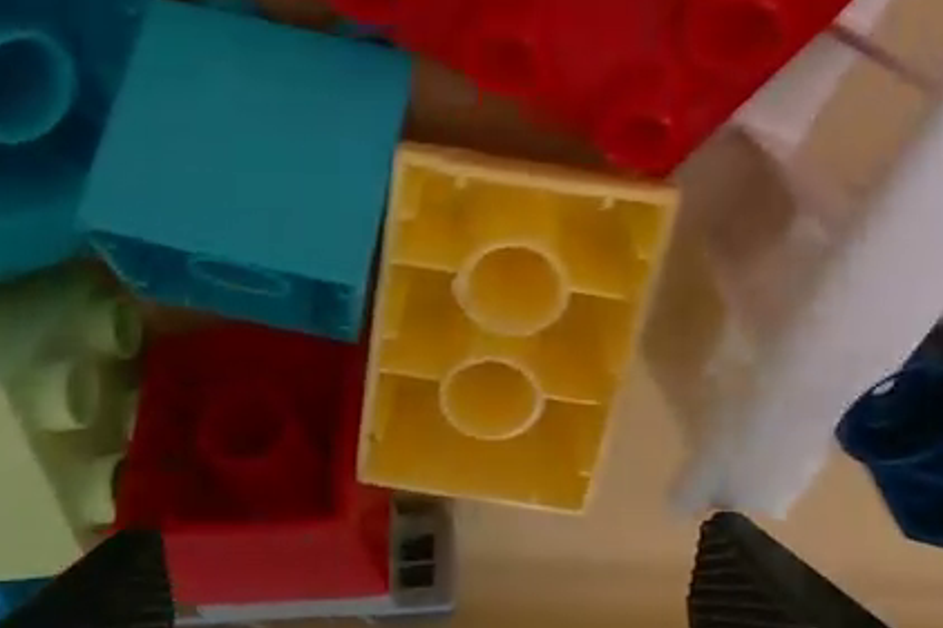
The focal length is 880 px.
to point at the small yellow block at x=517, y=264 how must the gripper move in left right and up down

10 millimetres to the right; 25 millimetres up

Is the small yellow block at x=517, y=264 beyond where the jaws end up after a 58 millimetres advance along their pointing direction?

No

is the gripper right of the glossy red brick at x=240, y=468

Yes

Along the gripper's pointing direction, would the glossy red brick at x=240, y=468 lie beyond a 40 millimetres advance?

No

